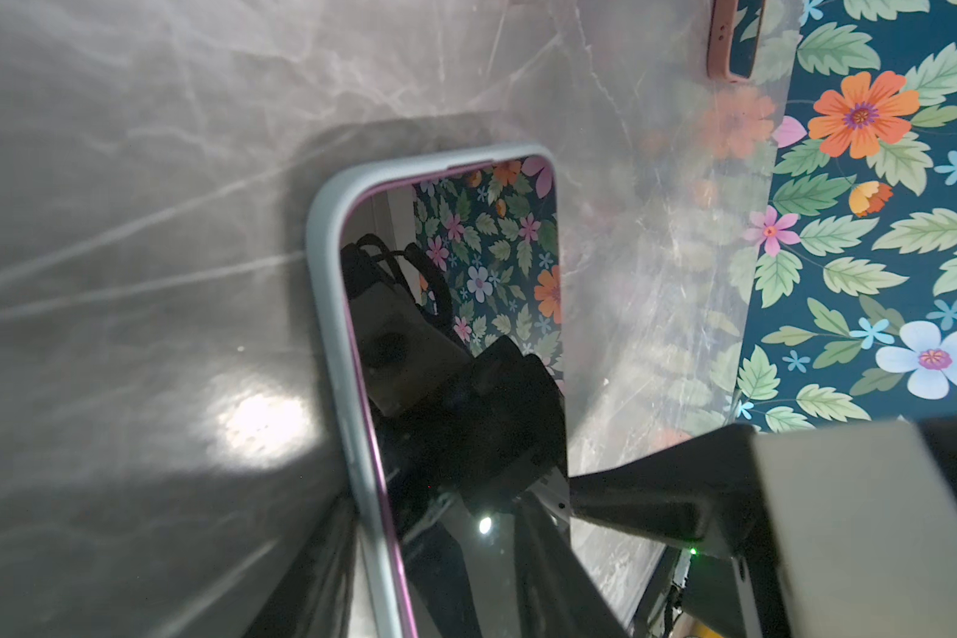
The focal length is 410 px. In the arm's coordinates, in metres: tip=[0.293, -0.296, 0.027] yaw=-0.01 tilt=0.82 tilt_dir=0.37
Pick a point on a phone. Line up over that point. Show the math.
Phone: pixel (431, 232)
Where the gripper would land: (419, 507)
Gap right in the image ≈ 0.009 m
Gap up in the image ≈ 0.060 m
Image right, in the arm's axes = (cos(yaw), sin(yaw)) = (cos(-0.01), sin(-0.01)) = (1.000, -0.010)
Image up, in the arm's axes = (-sin(yaw), cos(yaw)) = (0.010, 1.000)
Move = gap right × image right + gap up × image up = 0.009 × (1.000, -0.010) + 0.060 × (0.010, 1.000) = (0.010, 0.060) m
Goal = tip + move = (0.293, -0.296) + (0.010, 0.060) = (0.303, -0.236) m
Distance to move = √(0.010² + 0.060²) = 0.061 m
Lined up to begin with (within 0.02 m)? 0.061 ≥ 0.02, so no
